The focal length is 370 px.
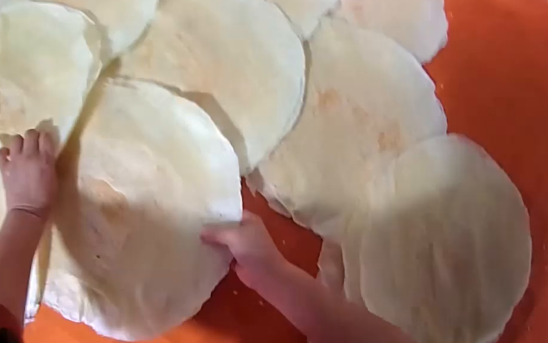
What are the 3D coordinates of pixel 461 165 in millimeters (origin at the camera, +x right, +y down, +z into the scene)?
(346, -18, 610)

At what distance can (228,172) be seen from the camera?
49.6cm

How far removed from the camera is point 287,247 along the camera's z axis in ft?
1.736

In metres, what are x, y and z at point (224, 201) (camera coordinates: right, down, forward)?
(-0.067, 0.041, 0.491)

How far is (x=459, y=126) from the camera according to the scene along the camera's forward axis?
25.23 inches

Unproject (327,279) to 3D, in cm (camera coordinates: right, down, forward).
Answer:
(8.3, 15.9, 53.0)

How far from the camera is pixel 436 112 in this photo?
626 millimetres

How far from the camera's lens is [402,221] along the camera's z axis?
1.843ft

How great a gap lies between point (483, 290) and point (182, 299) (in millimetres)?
542

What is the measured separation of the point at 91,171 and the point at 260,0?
39.6cm

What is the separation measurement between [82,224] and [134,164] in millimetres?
115

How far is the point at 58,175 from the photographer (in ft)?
1.475

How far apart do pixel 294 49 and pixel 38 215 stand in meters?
0.454

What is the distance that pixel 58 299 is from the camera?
1.451ft

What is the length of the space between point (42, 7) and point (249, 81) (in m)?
0.385

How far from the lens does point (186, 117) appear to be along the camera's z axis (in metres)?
0.502

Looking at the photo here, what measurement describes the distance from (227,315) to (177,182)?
20.4 cm

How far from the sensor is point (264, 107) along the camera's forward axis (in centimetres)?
54.5
